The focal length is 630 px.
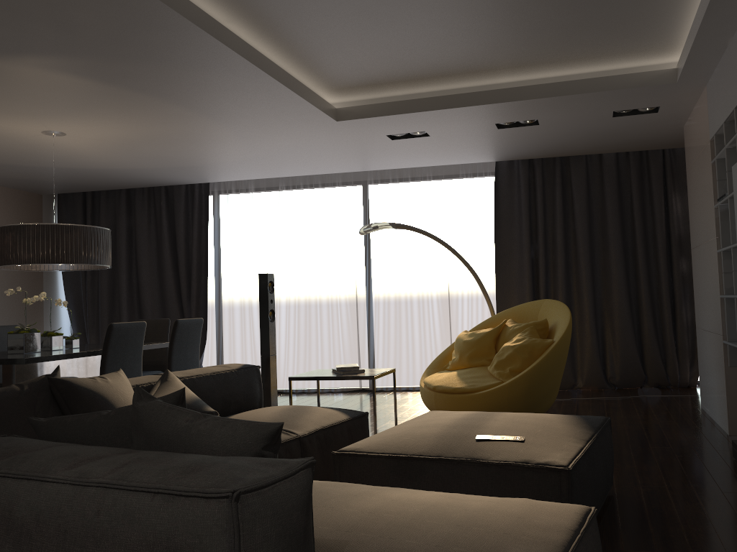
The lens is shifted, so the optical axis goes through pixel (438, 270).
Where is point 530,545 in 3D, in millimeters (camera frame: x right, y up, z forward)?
(227, -686, 1571)

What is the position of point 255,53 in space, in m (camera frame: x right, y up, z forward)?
(-1.11, 1.32, 3.87)

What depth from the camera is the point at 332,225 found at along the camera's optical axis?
24.8ft

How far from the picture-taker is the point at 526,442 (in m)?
2.65

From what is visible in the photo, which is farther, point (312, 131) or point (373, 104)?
point (312, 131)

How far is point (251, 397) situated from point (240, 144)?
2.66 metres

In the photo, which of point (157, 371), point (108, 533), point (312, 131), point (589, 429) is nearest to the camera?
point (108, 533)

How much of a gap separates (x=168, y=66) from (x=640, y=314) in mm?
5056

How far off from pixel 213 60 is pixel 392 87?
151 cm

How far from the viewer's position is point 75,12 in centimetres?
309

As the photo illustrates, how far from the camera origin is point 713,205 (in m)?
4.53

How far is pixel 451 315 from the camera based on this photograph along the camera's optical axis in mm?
7291

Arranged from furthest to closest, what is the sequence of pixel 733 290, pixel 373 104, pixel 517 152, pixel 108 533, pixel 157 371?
pixel 517 152
pixel 157 371
pixel 373 104
pixel 733 290
pixel 108 533

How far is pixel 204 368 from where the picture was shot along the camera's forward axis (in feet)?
12.5

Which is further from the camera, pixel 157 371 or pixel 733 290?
pixel 157 371

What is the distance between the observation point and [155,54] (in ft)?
11.9

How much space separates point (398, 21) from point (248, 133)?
2099mm

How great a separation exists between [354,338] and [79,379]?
15.4ft

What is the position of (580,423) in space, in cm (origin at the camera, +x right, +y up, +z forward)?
(69, -75, 306)

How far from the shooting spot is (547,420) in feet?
9.98

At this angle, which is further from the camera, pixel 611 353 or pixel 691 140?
pixel 611 353

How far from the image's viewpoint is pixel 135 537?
4.13 feet

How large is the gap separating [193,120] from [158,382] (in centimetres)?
242
